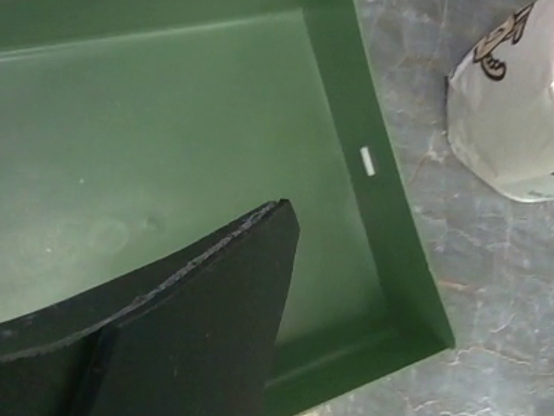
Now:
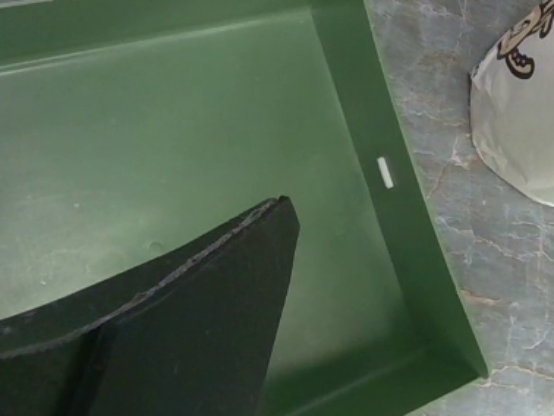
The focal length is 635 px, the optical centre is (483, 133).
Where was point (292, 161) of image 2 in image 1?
[281, 149]
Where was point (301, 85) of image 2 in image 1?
[291, 80]
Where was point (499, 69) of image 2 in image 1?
[474, 72]
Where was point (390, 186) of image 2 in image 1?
[371, 174]
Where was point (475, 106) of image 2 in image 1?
[451, 105]
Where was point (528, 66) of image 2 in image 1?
[500, 69]
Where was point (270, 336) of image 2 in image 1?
on the gripper
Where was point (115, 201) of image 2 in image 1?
[117, 178]
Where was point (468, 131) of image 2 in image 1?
[444, 128]
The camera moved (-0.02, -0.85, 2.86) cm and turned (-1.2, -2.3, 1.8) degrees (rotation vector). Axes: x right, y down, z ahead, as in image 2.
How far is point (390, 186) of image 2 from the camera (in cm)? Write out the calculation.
Match in image 1: (371, 174)
Lens distortion: small
With the camera's turn undone = (371, 174) rotated by (1.2, 2.3, -1.8) degrees = (398, 164)
Parallax in y = 164 - 186 = -22 px
Pixels from centre = 164 - 133 = 31 px
Depth = (focal length · move down - pixels from centre · move ahead) / parallax = (635 · (-0.85) - 31 · 2.86) / (-22) = (-539.75 - 88.66) / (-22) = -628.41 / (-22) = 28.6 cm
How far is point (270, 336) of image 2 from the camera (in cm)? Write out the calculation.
Match in image 1: it moves with the camera, so can't triangulate
Estimated depth ≈ 12.9 cm
